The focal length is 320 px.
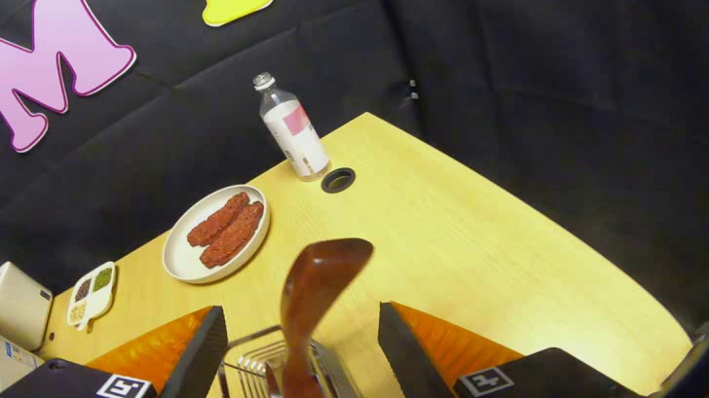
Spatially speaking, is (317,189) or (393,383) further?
(317,189)

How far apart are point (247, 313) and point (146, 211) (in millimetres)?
447

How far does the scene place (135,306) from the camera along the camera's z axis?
1.346 feet

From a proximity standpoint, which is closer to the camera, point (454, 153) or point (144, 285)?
point (144, 285)

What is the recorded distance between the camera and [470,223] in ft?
1.108

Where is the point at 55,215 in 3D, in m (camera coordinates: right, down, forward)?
(-0.681, 0.065, 0.474)

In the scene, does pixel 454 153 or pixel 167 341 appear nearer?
pixel 167 341

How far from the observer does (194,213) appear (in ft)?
1.752

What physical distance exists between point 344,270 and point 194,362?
72 mm

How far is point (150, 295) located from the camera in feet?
1.385

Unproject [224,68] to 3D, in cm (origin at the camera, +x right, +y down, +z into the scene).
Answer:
(-26.2, -30.8, 55.4)

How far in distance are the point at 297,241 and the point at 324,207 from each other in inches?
2.77

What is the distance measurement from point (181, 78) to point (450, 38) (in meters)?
0.607

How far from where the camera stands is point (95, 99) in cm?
43.3

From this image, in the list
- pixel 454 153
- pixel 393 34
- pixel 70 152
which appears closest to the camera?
pixel 70 152

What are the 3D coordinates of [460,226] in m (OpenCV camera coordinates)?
(0.121, 0.036, 0.340)

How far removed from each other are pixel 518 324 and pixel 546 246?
0.314ft

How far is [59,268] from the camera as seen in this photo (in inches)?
20.49

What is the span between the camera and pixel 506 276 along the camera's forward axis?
0.273 metres

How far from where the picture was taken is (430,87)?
78.2cm

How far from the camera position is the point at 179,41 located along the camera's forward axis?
47.5cm

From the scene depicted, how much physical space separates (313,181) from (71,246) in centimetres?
64.3

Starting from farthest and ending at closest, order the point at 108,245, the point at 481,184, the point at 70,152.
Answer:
1. the point at 108,245
2. the point at 70,152
3. the point at 481,184
